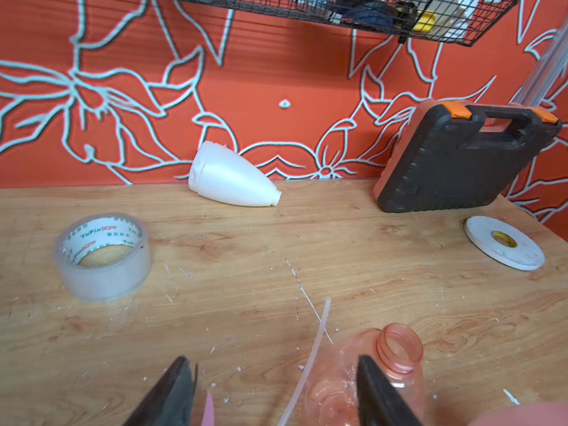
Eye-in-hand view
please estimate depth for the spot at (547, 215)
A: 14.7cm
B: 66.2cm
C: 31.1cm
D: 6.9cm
B: 66.2cm
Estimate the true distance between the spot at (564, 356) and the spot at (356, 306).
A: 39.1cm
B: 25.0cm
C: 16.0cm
B: 25.0cm
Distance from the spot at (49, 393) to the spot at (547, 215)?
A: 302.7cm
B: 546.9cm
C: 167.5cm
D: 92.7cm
D: 92.7cm
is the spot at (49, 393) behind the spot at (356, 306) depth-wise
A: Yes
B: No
B: No
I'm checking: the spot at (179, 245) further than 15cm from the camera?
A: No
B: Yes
B: Yes
